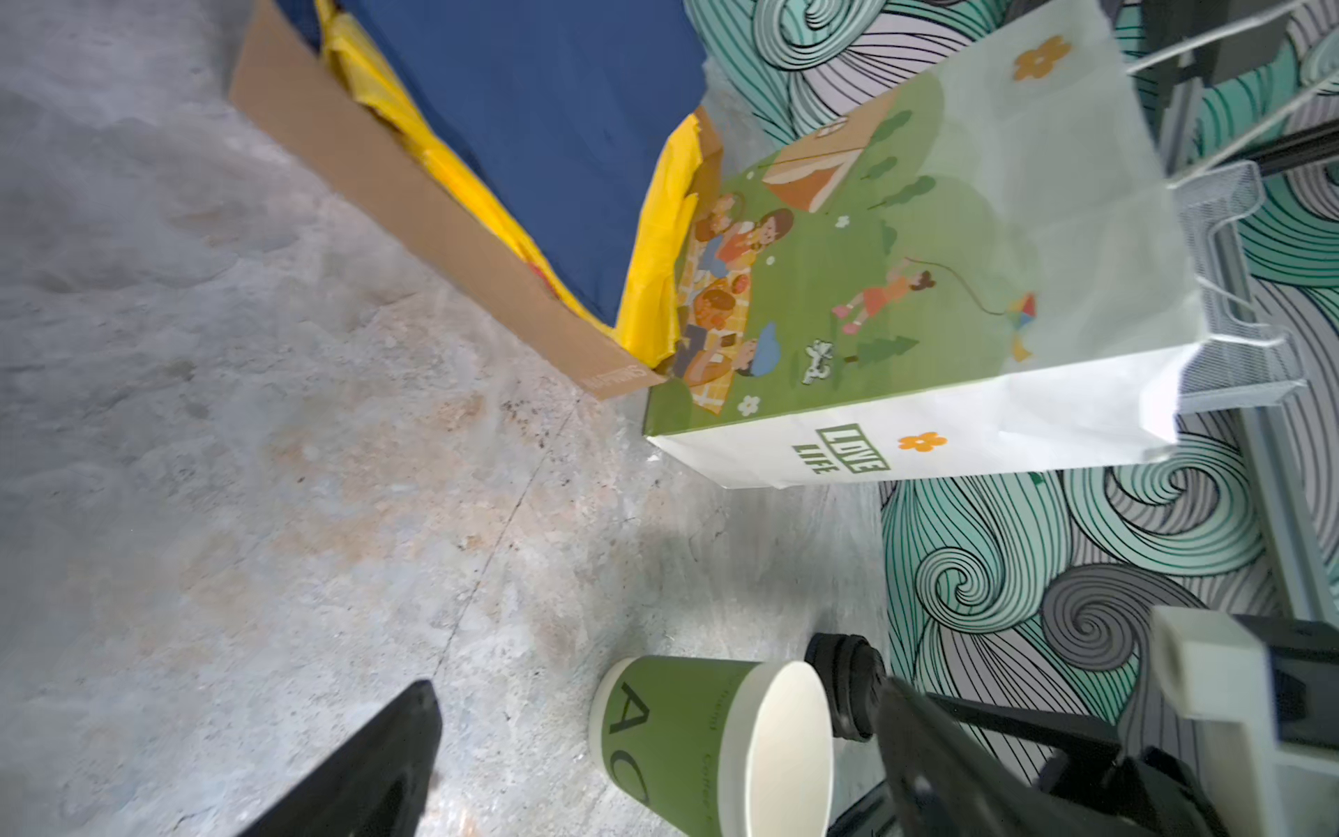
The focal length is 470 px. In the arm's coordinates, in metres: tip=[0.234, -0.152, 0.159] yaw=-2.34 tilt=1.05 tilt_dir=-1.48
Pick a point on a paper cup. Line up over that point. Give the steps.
Paper cup: pixel (708, 734)
Spot straight below the gripper: (370, 634)
Error right in the image ≈ 0.113 m
Error up in the image ≈ -0.044 m
Image right, in the arm's axes = (cos(yaw), sin(yaw)) = (cos(-2.34), sin(-2.34)) = (-0.696, -0.718)
Image up, in the arm's axes = (-sin(yaw), cos(yaw)) = (0.718, -0.696)
Move = error right * image right + error up * image up = 0.113 * (-0.696, -0.718) + (-0.044) * (0.718, -0.696) = (-0.110, -0.051) m
Goal = tip + move = (0.234, -0.152) + (-0.110, -0.051) = (0.124, -0.203) m
Length of the move = sqrt((-0.110)^2 + (-0.051)^2) = 0.121 m
Lined up before the move (within 0.02 m)? 0.121 >= 0.02, so no
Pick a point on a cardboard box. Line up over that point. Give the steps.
Cardboard box: pixel (290, 97)
Spot straight below the gripper: (370, 634)
Error right in the image ≈ -0.061 m
Error up in the image ≈ 0.175 m
Image right, in the arm's axes = (cos(yaw), sin(yaw)) = (cos(-2.34), sin(-2.34)) = (-0.696, -0.718)
Image up, in the arm's axes = (-sin(yaw), cos(yaw)) = (0.718, -0.696)
Move = error right * image right + error up * image up = -0.061 * (-0.696, -0.718) + 0.175 * (0.718, -0.696) = (0.168, -0.078) m
Goal = tip + move = (0.234, -0.152) + (0.168, -0.078) = (0.402, -0.230) m
Length of the move = sqrt(0.168^2 + (-0.078)^2) = 0.185 m
Lined up before the move (within 0.02 m)? 0.185 >= 0.02, so no
